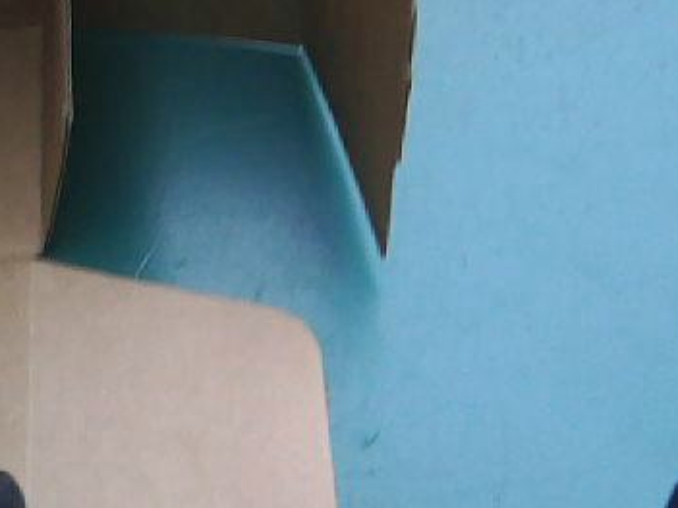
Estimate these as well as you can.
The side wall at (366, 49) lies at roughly 295mm from the camera.
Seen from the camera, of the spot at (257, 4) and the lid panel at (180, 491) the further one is the spot at (257, 4).
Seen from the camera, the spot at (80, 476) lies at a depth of 301mm.
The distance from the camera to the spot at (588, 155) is 356mm.
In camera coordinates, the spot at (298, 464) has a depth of 303mm.
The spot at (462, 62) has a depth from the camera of 370mm.
